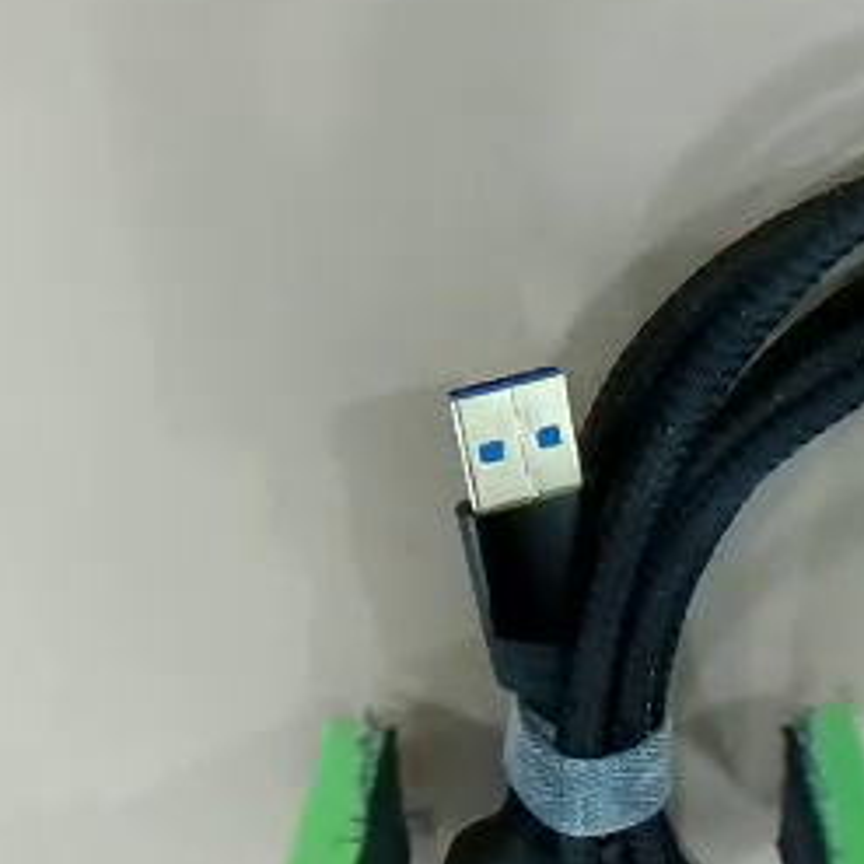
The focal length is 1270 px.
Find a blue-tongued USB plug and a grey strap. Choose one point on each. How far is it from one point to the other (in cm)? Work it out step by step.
Blue-tongued USB plug: at (498, 449), depth ≈ 12.5 cm
Grey strap: at (589, 788), depth ≈ 13.4 cm
Difference across the image ≈ 3.7 cm
Depth difference = 13.4 − 12.5 = 0.9 cm
Total distance = √(difference across the image² + depth difference²) = √(3.7² + 0.9²) = 3.8 cm
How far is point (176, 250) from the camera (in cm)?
13.3
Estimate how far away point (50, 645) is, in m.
0.15
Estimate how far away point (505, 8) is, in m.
0.13
